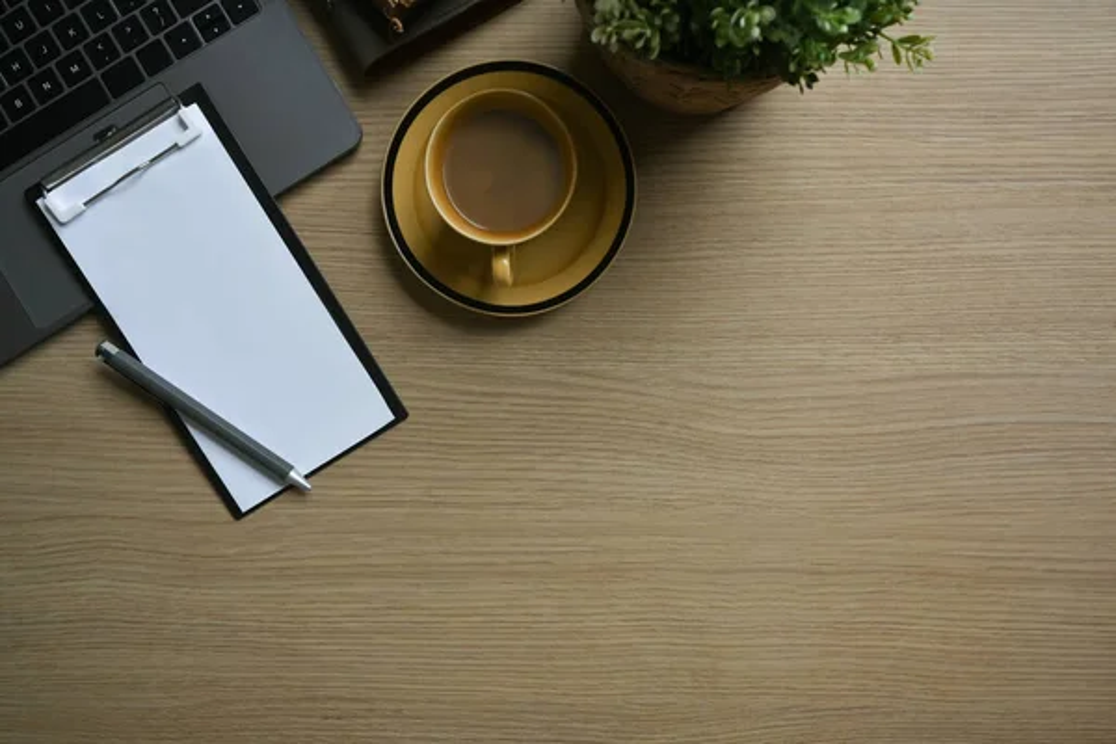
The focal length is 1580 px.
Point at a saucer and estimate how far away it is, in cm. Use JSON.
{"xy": [534, 257], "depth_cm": 89.9}
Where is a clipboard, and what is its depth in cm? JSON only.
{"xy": [214, 287], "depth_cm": 89.2}
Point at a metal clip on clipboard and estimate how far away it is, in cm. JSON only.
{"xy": [112, 149], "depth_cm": 88.4}
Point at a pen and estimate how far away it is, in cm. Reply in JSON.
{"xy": [201, 415], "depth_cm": 88.6}
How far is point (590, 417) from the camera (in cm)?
90.0
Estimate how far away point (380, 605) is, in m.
0.900
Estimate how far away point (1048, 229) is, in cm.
90.8
